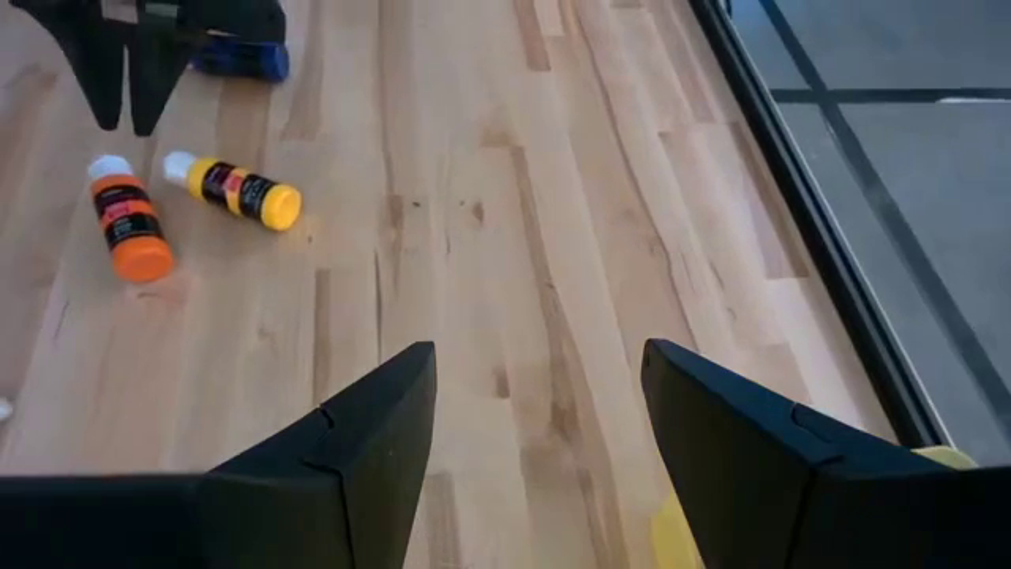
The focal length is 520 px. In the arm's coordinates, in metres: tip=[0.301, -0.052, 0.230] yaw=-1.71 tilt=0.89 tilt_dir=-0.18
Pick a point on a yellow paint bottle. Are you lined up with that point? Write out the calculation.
Yellow paint bottle: pixel (261, 199)
Where the gripper would land if it went straight down: (499, 509)
Error right in the picture ~ -0.176 m
Error up in the picture ~ 0.197 m
Picture right, in the arm's axes = (cos(yaw), sin(yaw)) = (cos(-1.71), sin(-1.71)) = (-0.139, -0.990)
Picture up, in the arm's axes = (-sin(yaw), cos(yaw)) = (0.990, -0.139)
Move = error right * picture right + error up * picture up = -0.176 * (-0.139, -0.990) + 0.197 * (0.990, -0.139) = (0.219, 0.147) m
Target = tip + move = (0.301, -0.052) + (0.219, 0.147) = (0.520, 0.095) m
Distance to move = sqrt(0.219**2 + 0.147**2) = 0.264 m
Lined up (within 0.02 m)? 0.264 >= 0.02, so no
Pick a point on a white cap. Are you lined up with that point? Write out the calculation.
White cap: pixel (180, 160)
Where the gripper would land if it went straight down: (499, 509)
Error right in the picture ~ -0.246 m
Error up in the picture ~ 0.233 m
Picture right, in the arm's axes = (cos(yaw), sin(yaw)) = (cos(-1.71), sin(-1.71)) = (-0.139, -0.990)
Picture up, in the arm's axes = (-sin(yaw), cos(yaw)) = (0.990, -0.139)
Move = error right * picture right + error up * picture up = -0.246 * (-0.139, -0.990) + 0.233 * (0.990, -0.139) = (0.265, 0.211) m
Target = tip + move = (0.301, -0.052) + (0.265, 0.211) = (0.566, 0.159) m
Distance to move = sqrt(0.265**2 + 0.211**2) = 0.339 m
Lined up (within 0.02 m)? 0.339 >= 0.02, so no
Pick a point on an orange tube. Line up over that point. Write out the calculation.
Orange tube: pixel (128, 218)
Where the gripper would land if it went straight down: (499, 509)
Error right in the picture ~ -0.260 m
Error up in the picture ~ 0.175 m
Picture right, in the arm's axes = (cos(yaw), sin(yaw)) = (cos(-1.71), sin(-1.71)) = (-0.139, -0.990)
Picture up, in the arm's axes = (-sin(yaw), cos(yaw)) = (0.990, -0.139)
Move = error right * picture right + error up * picture up = -0.260 * (-0.139, -0.990) + 0.175 * (0.990, -0.139) = (0.209, 0.233) m
Target = tip + move = (0.301, -0.052) + (0.209, 0.233) = (0.510, 0.181) m
Distance to move = sqrt(0.209**2 + 0.233**2) = 0.313 m
Lined up before moving (within 0.02 m)? 0.313 >= 0.02, so no
